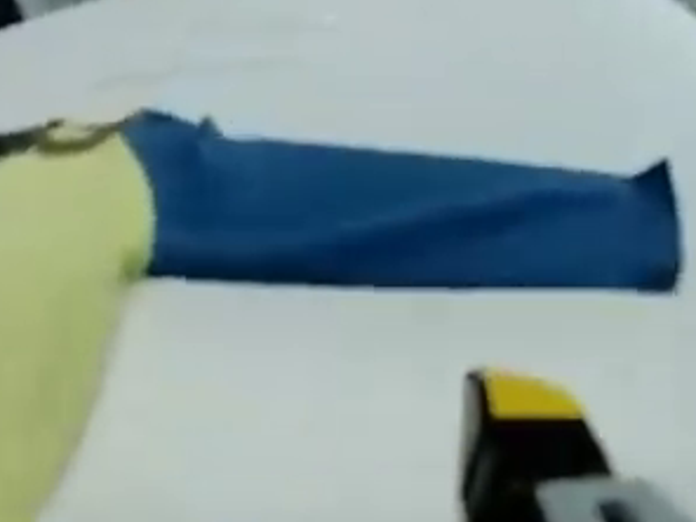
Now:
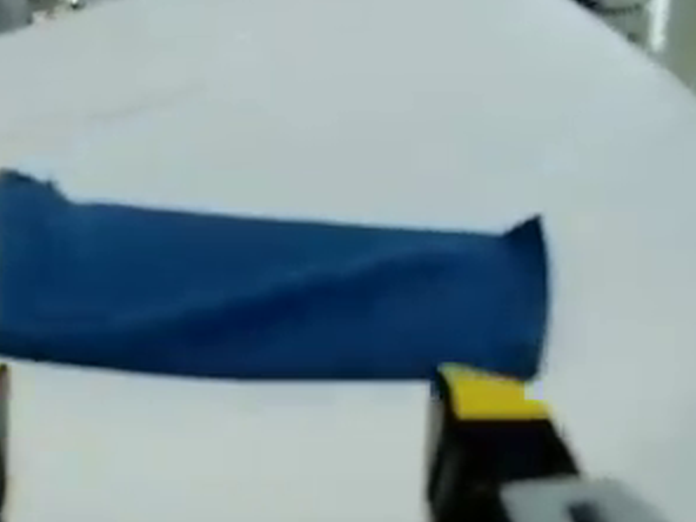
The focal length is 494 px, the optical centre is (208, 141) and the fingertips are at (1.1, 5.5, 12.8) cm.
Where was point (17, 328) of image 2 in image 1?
[184, 251]
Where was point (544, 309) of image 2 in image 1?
[677, 241]
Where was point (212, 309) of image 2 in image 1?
[364, 233]
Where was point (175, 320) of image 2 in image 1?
[329, 244]
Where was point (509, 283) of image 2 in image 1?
[640, 217]
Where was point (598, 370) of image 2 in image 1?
out of view
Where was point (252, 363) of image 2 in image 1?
[409, 279]
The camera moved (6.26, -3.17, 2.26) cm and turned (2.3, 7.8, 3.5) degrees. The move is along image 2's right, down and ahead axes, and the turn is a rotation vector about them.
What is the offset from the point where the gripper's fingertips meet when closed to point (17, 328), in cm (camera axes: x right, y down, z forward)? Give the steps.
Same point in image 1: (184, 251)
Lens distortion: too large to triangulate
Depth by eye ≈ 25.9 cm
Right of the camera ≈ -11.2 cm
Down from the camera ≈ 10.9 cm
Offset = (right, down, depth) - fingertips = (-11.2, 10.9, 25.9) - (1.1, 5.5, 12.8) = (-12.3, 5.4, 13.1) cm
Between the fingers? no
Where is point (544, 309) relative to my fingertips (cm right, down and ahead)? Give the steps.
Same point in image 1: (677, 241)
Lens distortion: too large to triangulate
Depth by eye ≈ 17.5 cm
Right of the camera ≈ 15.1 cm
Down from the camera ≈ 7.6 cm
Offset = (right, down, depth) - fingertips = (15.1, 7.6, 17.5) - (1.1, 5.5, 12.8) = (14.0, 2.1, 4.7) cm
Between the fingers? no
